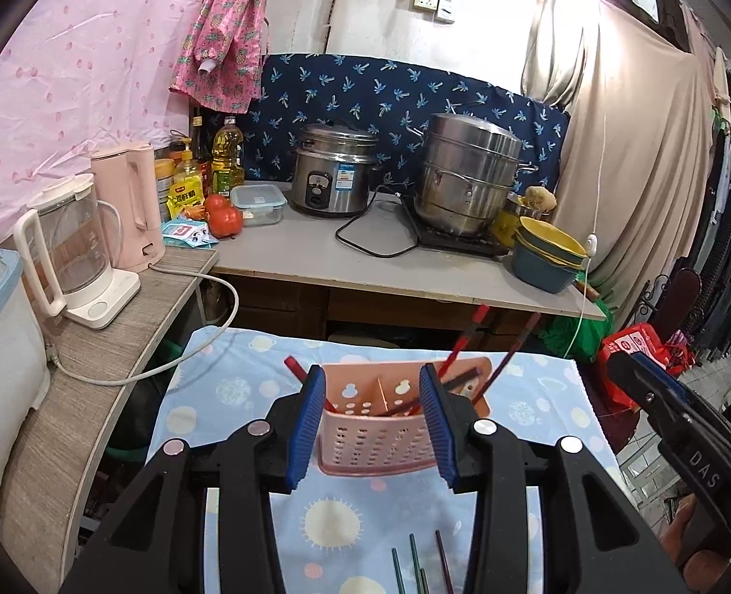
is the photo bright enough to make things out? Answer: yes, it's well lit
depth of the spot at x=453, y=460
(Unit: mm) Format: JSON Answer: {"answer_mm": 69}
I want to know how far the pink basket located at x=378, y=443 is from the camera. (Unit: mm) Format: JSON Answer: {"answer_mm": 271}
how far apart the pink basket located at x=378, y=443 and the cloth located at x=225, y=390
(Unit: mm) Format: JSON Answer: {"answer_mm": 243}
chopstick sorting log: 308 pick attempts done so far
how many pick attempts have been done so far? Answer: 308 pick attempts have been done so far.
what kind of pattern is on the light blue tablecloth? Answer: pale dots and round sunburst shapes
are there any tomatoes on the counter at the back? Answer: yes, there are red tomatoes near the bottles on the left.
